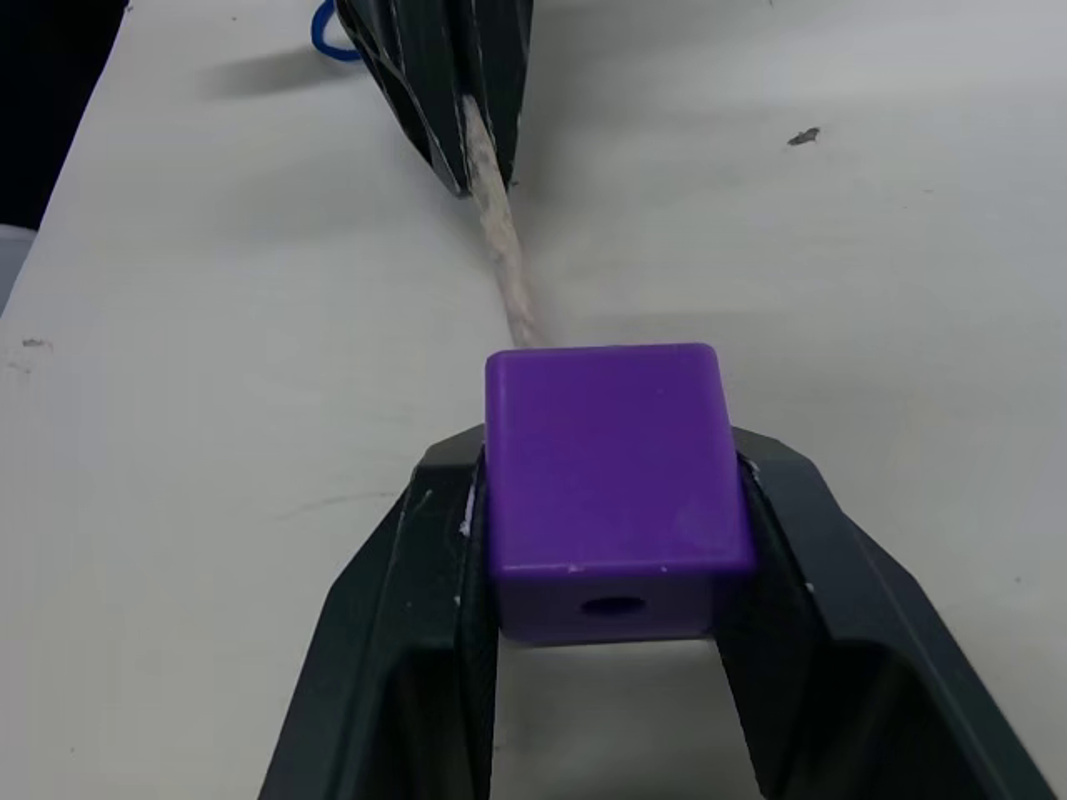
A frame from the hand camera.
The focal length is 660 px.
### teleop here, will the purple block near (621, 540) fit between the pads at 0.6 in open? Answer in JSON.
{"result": false}

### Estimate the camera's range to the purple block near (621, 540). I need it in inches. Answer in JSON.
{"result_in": 2.7}

